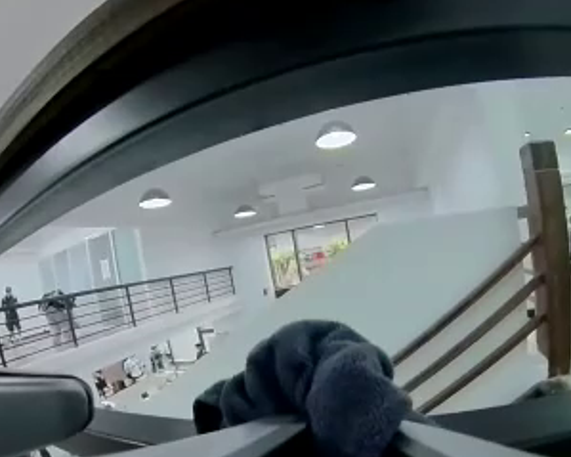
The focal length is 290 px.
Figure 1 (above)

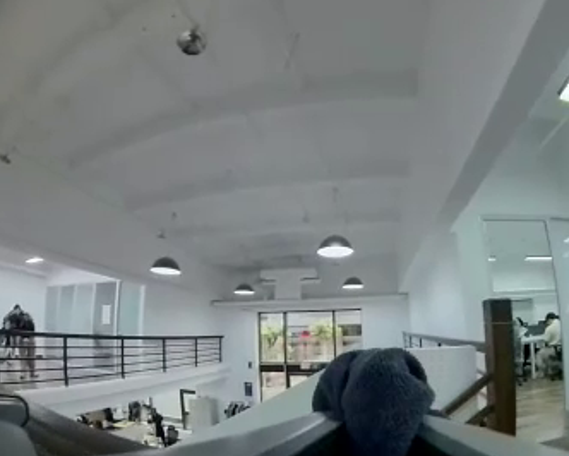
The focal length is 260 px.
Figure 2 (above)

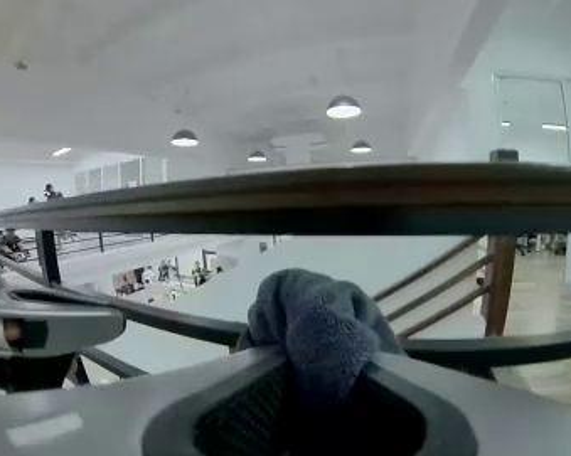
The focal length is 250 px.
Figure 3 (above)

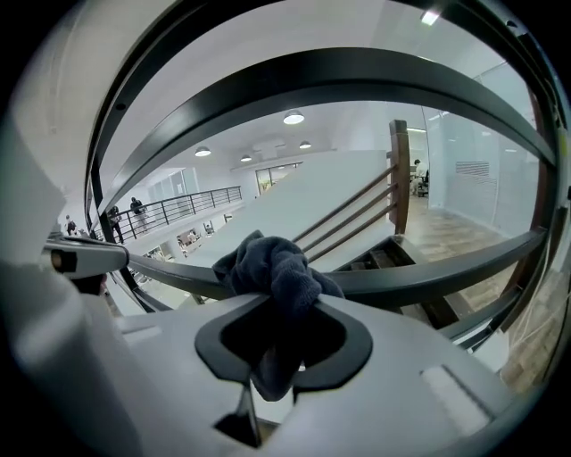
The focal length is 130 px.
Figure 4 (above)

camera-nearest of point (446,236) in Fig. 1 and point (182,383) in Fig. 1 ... point (446,236) in Fig. 1
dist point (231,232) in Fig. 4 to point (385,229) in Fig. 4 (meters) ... 2.04
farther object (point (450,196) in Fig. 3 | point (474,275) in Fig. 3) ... point (474,275) in Fig. 3
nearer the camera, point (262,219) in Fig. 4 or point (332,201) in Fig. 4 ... point (332,201) in Fig. 4
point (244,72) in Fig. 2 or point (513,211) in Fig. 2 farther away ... point (244,72) in Fig. 2
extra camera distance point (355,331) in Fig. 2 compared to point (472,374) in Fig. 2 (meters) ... 4.94
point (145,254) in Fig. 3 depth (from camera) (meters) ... 5.22
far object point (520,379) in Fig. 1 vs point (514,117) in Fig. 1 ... point (514,117) in Fig. 1
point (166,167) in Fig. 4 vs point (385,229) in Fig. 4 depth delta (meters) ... 2.27
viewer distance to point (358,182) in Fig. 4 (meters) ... 1.32
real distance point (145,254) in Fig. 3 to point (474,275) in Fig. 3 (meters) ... 5.71
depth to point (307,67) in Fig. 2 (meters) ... 2.67
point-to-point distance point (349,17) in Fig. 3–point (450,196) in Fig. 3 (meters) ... 3.91
